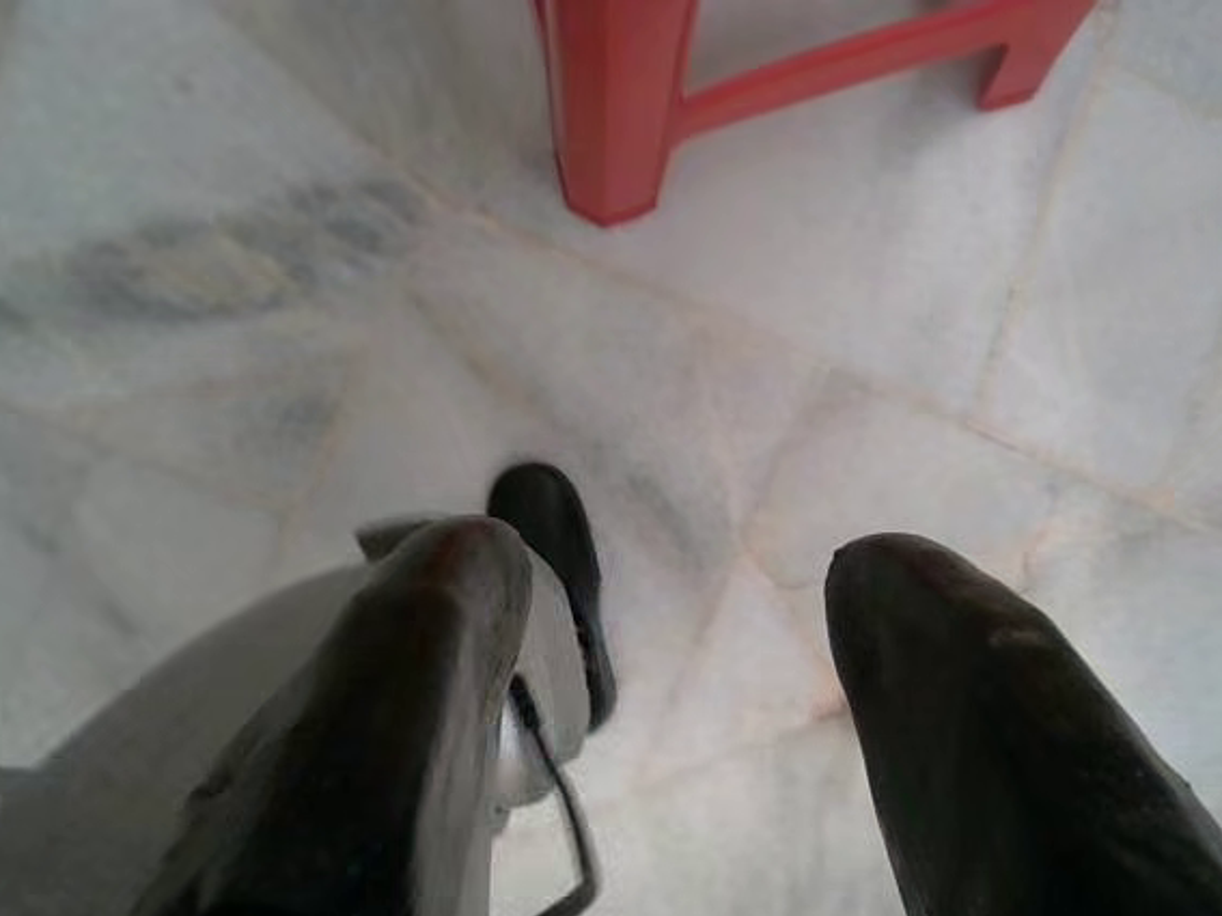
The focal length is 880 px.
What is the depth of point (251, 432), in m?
0.631
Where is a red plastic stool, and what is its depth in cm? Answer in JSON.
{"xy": [615, 52], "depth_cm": 39.8}
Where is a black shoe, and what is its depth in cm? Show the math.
Location: (533, 496)
Endpoints: (515, 466), (613, 672)
Span in pixels = √((613 - 515)² + (672 - 466)²) = 228 px
True span ≈ 16.6 cm
Depth = focal length × true span / span in pixels = 880 × 16.6 / 228 = 64.1 cm
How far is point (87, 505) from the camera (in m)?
0.641
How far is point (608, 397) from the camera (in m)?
0.620
